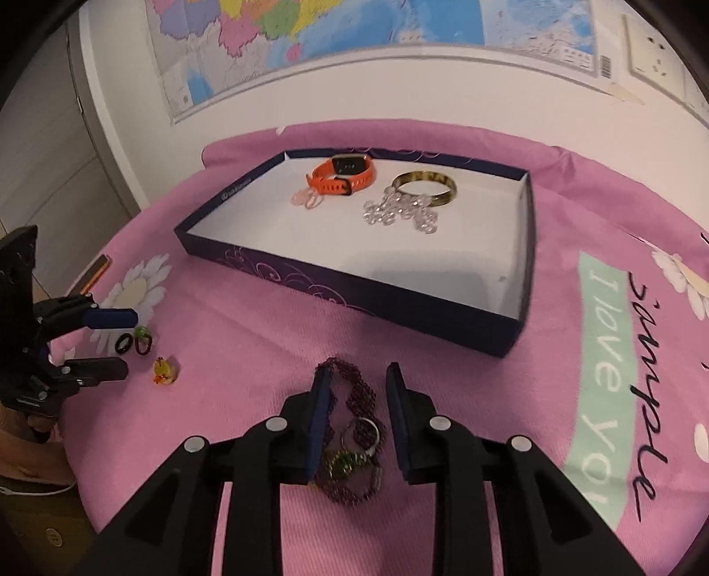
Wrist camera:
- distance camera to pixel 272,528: 4 cm
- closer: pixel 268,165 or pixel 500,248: pixel 500,248
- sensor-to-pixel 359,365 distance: 14 cm
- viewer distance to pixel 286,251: 21 cm
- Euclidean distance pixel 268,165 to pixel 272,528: 36 cm
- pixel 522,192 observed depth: 20 cm
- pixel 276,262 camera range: 16 cm
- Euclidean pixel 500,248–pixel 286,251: 16 cm
